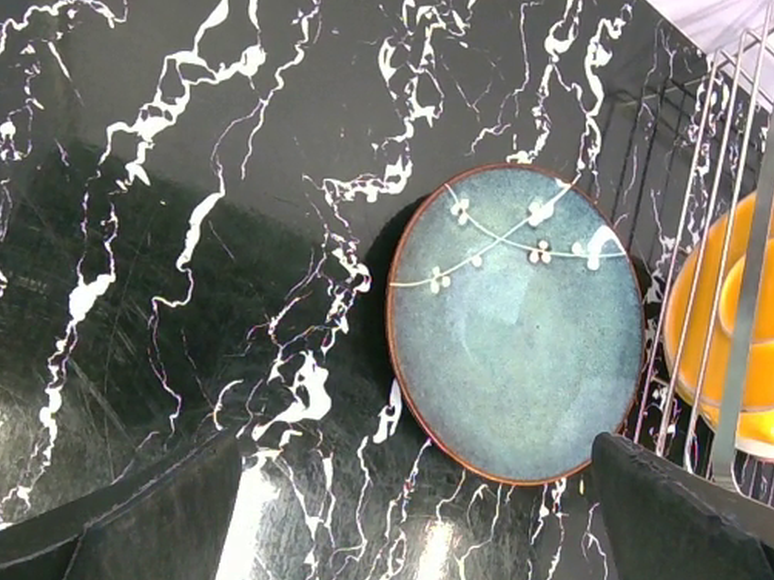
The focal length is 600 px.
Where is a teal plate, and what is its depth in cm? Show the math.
Position in the image: (515, 335)
Edge pixels: (514, 165), (514, 483)
Apparent size = 483 - 165 = 318 px
Actual size ≈ 20.8 cm
Depth = focal length * actual size / apparent size = 600 * 20.8 / 318 = 39.2 cm
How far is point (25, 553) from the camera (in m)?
0.07
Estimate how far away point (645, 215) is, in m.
0.50
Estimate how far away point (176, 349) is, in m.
0.32
